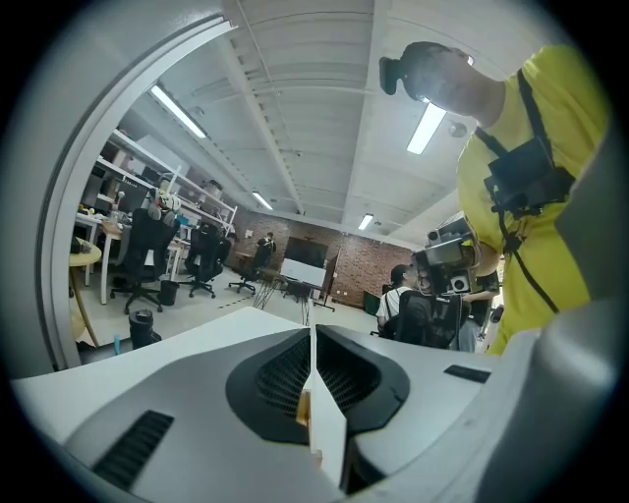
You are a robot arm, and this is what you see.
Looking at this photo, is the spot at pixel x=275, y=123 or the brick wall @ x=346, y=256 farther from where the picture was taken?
The brick wall @ x=346, y=256 lies farther out.
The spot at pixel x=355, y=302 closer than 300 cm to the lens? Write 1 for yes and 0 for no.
0
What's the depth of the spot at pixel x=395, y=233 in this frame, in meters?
The depth is 4.747 m.
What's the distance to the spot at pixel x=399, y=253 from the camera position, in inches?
The depth is 195.2 in.
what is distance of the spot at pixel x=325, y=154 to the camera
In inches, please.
Roughly 92.6 in.
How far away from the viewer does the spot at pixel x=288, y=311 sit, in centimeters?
About 291.7 cm from the camera.
